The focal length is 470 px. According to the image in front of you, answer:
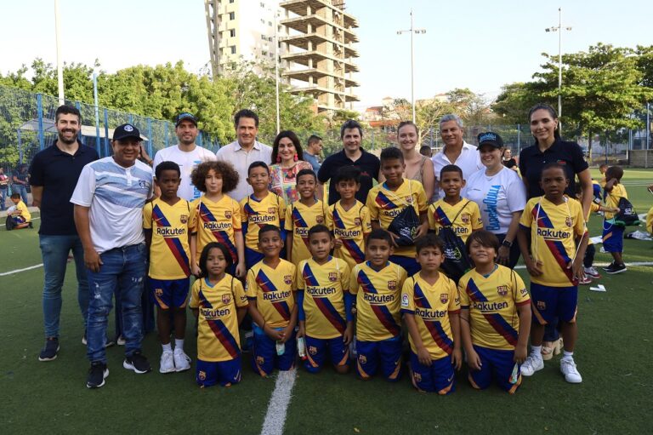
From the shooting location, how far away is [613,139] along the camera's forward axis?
45.7 meters

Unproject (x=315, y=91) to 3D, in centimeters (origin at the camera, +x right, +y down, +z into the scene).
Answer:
(-142, -1686, 6234)

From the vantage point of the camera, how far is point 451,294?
3471 mm

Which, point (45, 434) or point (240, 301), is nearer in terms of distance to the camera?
point (45, 434)

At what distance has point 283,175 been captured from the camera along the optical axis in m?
4.63

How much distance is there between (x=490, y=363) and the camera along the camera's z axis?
11.3 feet

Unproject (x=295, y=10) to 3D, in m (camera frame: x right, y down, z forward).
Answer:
(-4.31, -28.70, 64.62)

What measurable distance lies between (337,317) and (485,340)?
1164mm

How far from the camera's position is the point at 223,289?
3.71m

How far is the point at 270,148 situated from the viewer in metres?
4.99

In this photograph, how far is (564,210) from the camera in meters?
3.56

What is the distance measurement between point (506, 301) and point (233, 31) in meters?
68.6

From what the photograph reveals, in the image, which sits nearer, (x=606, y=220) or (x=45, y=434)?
(x=45, y=434)

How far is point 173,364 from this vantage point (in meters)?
3.92

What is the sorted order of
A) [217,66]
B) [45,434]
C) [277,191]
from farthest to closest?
[217,66], [277,191], [45,434]

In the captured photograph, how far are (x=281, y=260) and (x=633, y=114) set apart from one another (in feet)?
143

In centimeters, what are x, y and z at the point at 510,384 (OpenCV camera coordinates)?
(133, 121, 337)

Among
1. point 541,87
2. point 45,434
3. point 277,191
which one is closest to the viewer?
point 45,434

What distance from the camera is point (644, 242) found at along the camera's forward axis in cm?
889

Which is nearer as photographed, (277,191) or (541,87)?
(277,191)

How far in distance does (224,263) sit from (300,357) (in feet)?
3.42

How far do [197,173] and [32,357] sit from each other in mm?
2261

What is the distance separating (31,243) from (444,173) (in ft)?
32.3
